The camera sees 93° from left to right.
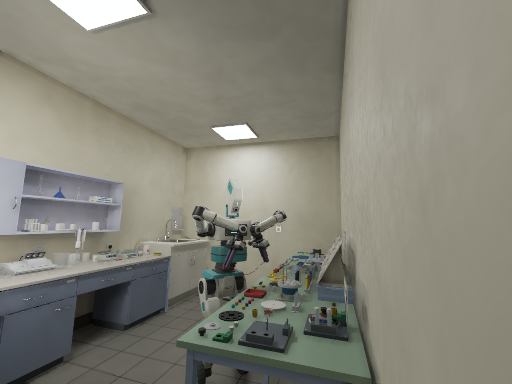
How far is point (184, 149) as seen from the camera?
15.766 feet

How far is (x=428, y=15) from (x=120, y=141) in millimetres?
3732

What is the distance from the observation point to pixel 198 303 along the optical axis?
371.2 cm

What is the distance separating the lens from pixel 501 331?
174 millimetres

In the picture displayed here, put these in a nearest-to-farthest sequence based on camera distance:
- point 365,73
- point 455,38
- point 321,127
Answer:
point 455,38
point 365,73
point 321,127

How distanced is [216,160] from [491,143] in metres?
4.588

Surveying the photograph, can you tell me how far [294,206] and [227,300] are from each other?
1854 mm

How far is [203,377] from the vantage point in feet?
5.712

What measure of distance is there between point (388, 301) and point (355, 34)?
46.94 inches

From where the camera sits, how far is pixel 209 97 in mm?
2880

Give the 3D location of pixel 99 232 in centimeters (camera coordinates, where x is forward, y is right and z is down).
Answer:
(303.5, -195.3, 50.5)

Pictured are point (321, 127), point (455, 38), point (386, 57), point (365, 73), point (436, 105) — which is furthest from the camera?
point (321, 127)

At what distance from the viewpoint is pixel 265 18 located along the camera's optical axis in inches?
68.87

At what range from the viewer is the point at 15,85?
7.385 ft

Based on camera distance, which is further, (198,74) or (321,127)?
(321,127)

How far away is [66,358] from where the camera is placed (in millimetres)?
2171

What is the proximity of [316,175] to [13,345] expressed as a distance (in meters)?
3.825

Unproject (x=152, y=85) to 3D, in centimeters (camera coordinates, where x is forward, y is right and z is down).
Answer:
(265.4, -112.9, -116.2)

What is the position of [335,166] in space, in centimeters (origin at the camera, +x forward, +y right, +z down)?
(396.0, 129.4, -41.5)

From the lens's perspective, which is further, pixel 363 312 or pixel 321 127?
pixel 321 127

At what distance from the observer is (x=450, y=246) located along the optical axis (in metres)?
0.249

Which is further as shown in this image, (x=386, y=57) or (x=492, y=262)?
(x=386, y=57)

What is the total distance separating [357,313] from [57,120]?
3272 millimetres
